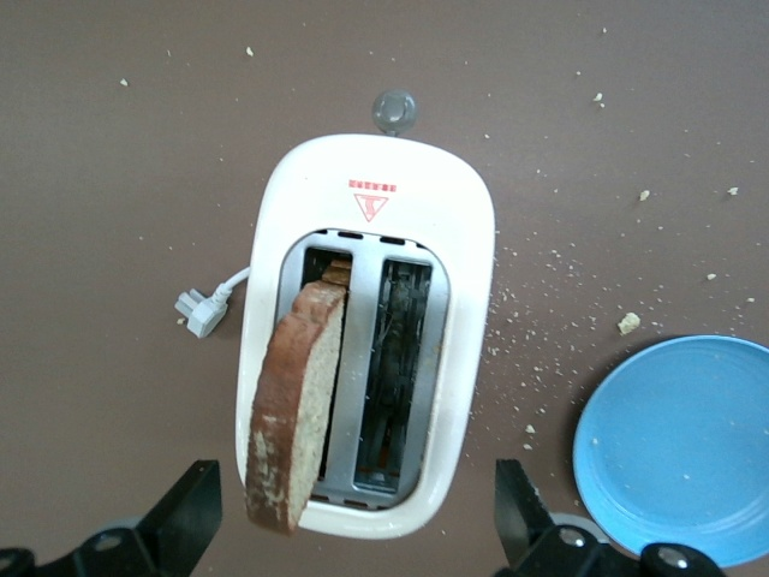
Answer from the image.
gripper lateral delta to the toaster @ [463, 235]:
4.7 centimeters right.
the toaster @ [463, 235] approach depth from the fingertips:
7.6 centimeters.
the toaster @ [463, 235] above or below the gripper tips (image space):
Above.
